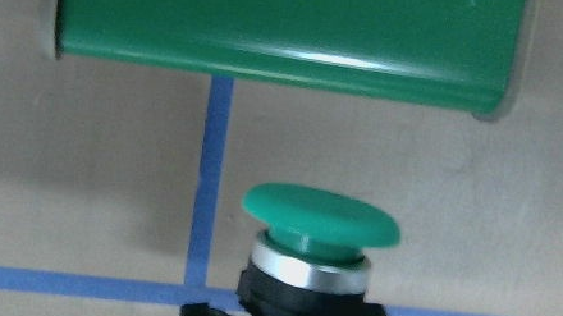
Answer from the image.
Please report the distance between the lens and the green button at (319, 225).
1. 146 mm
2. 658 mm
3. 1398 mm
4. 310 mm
1
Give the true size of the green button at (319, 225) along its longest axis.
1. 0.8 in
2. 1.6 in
2
